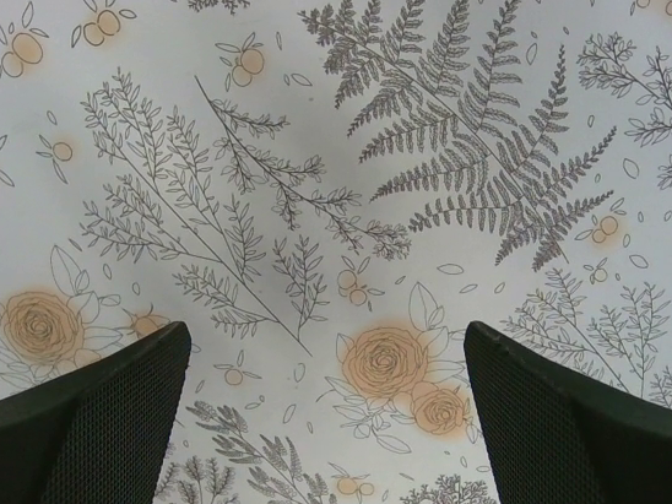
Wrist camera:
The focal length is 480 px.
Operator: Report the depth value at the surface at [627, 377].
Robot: About 0.246 metres.
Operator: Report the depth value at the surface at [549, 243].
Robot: About 0.227 metres.
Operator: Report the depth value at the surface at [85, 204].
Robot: About 0.219 metres.
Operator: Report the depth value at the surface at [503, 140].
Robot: About 0.215 metres.
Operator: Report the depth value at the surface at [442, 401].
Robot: About 0.248 metres.
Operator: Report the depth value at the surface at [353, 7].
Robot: About 0.201 metres.
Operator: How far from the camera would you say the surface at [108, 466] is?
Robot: About 0.093 metres.
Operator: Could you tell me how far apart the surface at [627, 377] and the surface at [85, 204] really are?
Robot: About 0.280 metres.
